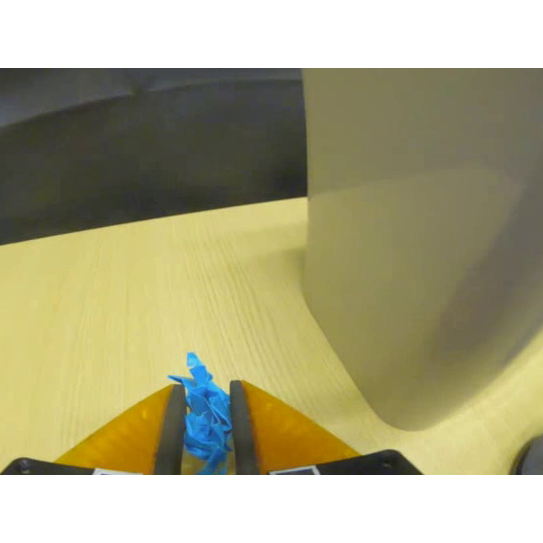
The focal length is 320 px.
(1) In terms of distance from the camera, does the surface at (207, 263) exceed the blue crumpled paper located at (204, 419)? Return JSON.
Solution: {"answer": true}
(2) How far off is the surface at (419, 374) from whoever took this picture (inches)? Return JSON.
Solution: {"answer_in": 5.7}
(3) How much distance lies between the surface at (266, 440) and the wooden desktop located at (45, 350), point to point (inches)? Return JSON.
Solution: {"answer_in": 8.2}
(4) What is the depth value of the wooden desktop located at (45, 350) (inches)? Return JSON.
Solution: {"answer_in": 7.9}
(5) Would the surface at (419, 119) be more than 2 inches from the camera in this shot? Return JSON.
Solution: {"answer": true}
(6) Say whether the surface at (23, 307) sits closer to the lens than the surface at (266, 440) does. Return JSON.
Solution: {"answer": false}
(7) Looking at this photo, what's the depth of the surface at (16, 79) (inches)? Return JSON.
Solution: {"answer_in": 9.7}
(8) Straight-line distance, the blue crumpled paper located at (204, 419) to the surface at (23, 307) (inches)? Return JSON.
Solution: {"answer_in": 9.3}
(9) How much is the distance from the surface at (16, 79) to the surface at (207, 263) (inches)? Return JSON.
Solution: {"answer_in": 15.9}
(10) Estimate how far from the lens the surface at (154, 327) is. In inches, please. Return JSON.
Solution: {"answer_in": 9.5}
